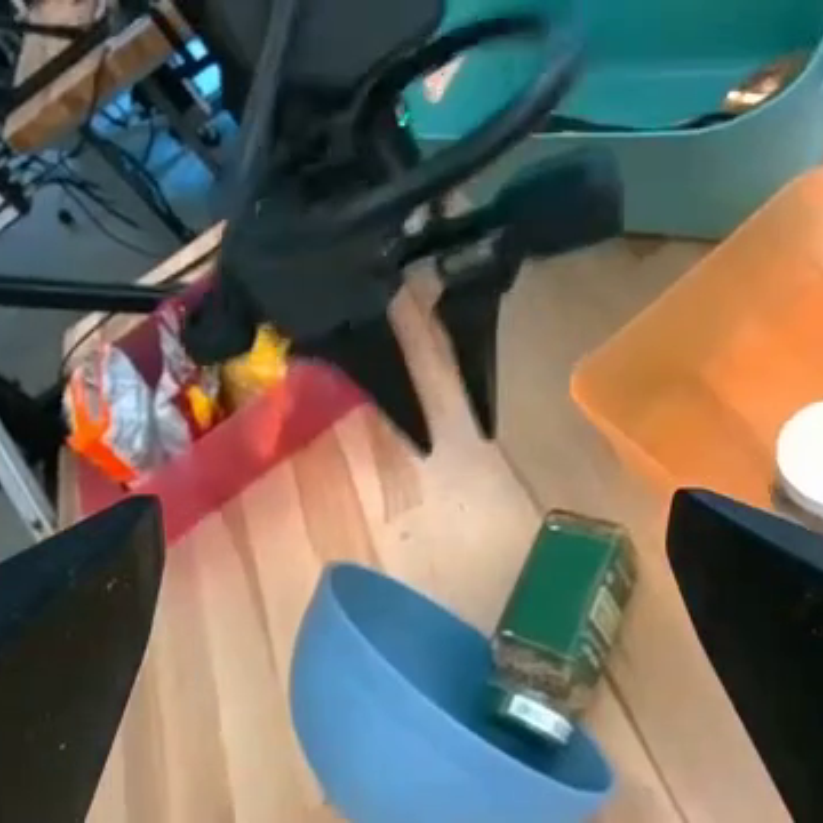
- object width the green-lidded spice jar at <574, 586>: 5.1 centimeters.
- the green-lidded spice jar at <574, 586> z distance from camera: 35.0 centimeters.
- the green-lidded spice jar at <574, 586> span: 10.3 centimeters.
